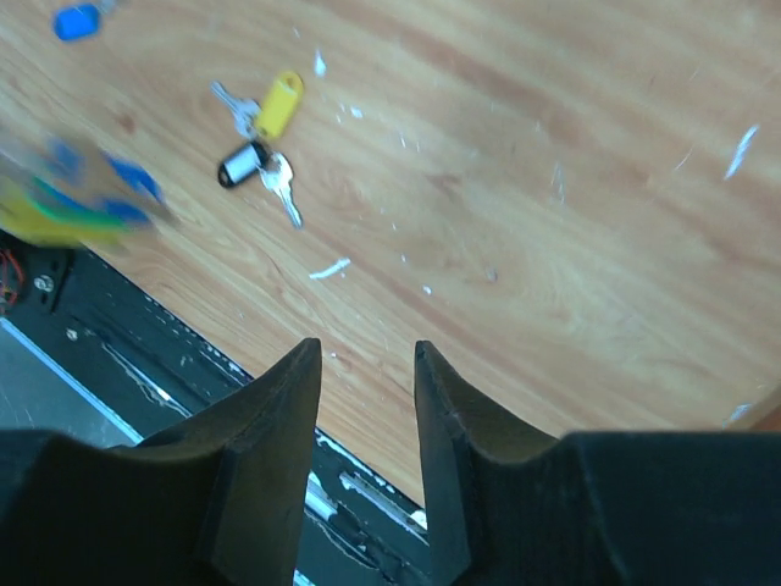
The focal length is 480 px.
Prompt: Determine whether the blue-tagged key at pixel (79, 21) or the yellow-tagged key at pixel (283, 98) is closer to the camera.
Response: yellow-tagged key

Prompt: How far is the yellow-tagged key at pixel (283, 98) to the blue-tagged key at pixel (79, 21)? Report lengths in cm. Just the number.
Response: 19.8

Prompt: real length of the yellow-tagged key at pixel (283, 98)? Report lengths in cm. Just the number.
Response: 4.9

